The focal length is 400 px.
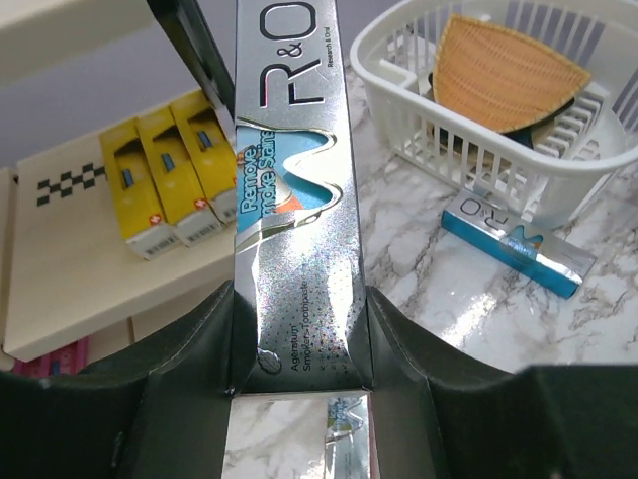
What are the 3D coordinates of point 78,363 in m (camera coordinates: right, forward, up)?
(-0.313, 0.512, -0.161)

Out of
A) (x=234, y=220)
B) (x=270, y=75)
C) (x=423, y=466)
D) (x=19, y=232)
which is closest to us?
(x=423, y=466)

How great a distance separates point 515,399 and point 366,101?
766 millimetres

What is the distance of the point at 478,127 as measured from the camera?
44.8 cm

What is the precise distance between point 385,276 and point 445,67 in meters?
0.348

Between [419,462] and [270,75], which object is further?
[270,75]

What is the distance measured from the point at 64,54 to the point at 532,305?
0.524 meters

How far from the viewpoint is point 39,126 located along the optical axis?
0.553 metres

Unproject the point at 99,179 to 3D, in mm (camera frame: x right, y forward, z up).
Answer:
(-230, 415, 62)

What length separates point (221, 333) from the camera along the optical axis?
0.108 metres

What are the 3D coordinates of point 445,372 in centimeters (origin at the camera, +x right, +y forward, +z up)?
(2.2, 6.9, -2.3)

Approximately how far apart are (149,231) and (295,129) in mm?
204

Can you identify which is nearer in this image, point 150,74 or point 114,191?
point 114,191

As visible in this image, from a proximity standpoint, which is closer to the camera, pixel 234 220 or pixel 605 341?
pixel 234 220

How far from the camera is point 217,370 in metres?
0.103

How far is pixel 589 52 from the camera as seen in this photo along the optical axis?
59.2cm

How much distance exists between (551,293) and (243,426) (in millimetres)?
420

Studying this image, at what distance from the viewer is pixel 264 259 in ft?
0.461

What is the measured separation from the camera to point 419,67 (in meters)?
0.708

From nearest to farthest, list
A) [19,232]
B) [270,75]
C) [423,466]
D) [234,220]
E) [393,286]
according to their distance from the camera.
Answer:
[423,466]
[270,75]
[234,220]
[19,232]
[393,286]

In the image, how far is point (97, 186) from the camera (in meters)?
0.409

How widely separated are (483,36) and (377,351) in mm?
679

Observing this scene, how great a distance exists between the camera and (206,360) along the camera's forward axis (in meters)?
0.093
